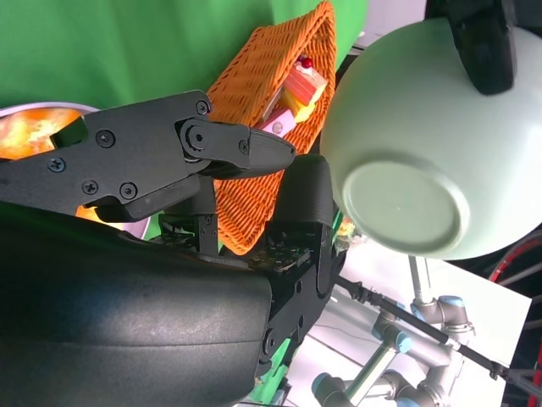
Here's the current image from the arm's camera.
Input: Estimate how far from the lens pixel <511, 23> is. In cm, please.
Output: approx. 17.7 centimeters
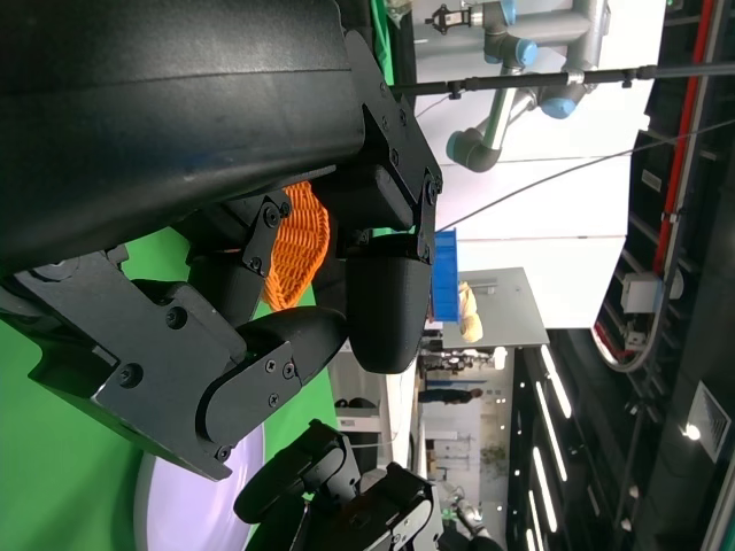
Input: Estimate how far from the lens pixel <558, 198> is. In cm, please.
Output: approx. 216.3 centimeters
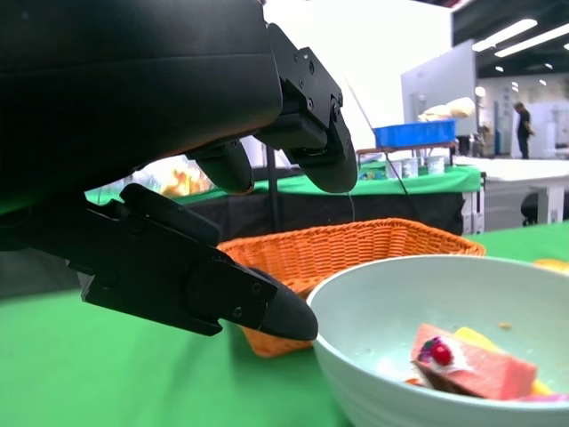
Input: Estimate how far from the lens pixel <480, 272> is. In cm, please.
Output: approx. 30.9 centimeters
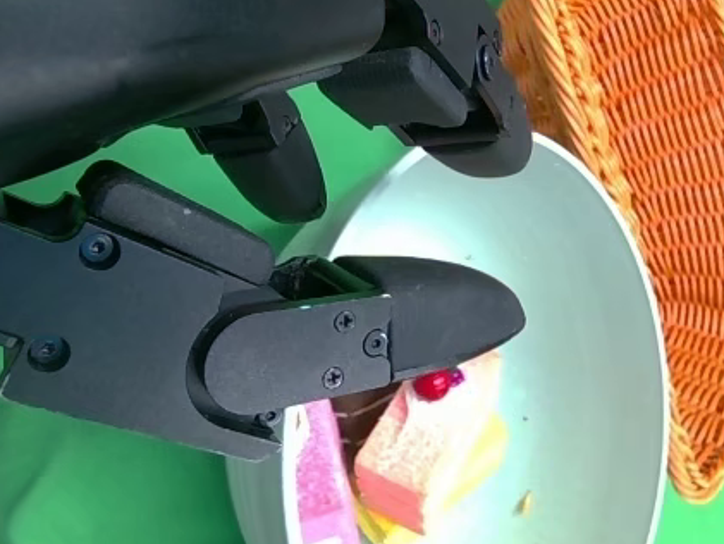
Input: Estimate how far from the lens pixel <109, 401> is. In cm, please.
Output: approx. 8.5 centimeters
